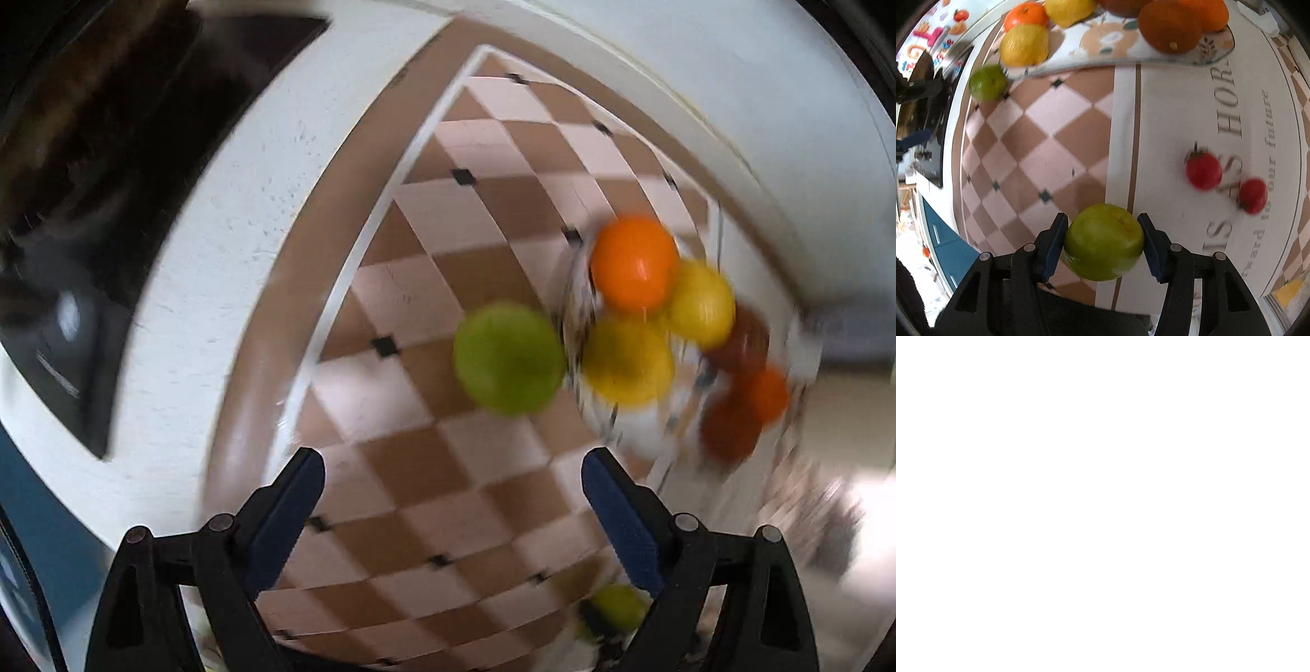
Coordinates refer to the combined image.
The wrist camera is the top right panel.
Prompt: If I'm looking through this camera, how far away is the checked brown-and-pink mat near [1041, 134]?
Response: ~152 millimeters

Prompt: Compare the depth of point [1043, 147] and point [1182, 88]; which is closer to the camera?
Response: point [1182, 88]

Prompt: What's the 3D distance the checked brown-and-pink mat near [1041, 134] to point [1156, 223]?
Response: ~139 millimeters

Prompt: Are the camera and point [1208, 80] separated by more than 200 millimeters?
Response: nope

